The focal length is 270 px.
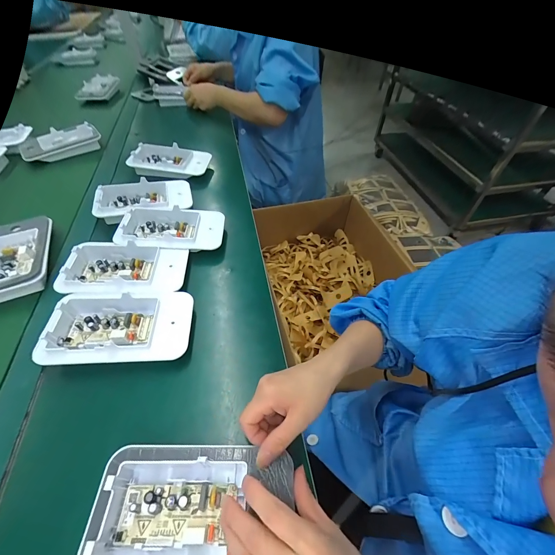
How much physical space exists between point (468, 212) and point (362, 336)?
5.716ft

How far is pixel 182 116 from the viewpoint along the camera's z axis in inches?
37.14

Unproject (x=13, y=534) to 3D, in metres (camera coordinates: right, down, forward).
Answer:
(-0.245, 0.239, 0.254)

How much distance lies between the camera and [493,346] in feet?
0.680

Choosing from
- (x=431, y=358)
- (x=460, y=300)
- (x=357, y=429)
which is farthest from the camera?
(x=357, y=429)

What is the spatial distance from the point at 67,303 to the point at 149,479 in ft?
0.810

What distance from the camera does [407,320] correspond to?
0.324 meters

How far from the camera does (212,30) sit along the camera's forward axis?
1.240 meters

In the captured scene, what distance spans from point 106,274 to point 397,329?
43.4 centimetres

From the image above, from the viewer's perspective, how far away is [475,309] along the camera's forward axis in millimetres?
218

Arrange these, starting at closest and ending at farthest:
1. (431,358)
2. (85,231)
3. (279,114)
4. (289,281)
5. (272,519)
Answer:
(272,519) → (431,358) → (85,231) → (279,114) → (289,281)

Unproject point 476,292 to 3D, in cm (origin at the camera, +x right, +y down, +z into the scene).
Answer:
(16.0, 1.2, 22.0)

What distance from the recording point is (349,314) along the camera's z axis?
386 millimetres

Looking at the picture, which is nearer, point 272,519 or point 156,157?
point 272,519

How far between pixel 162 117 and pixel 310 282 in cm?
77.9

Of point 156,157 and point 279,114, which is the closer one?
point 156,157

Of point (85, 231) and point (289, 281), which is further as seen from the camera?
point (289, 281)

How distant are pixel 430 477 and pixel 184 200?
1.867 feet

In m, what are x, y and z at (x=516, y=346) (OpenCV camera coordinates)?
(0.175, 0.051, 0.200)

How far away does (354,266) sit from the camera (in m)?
1.000

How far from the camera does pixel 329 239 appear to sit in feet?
3.579

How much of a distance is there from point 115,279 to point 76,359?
0.116m

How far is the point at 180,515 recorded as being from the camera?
0.824ft
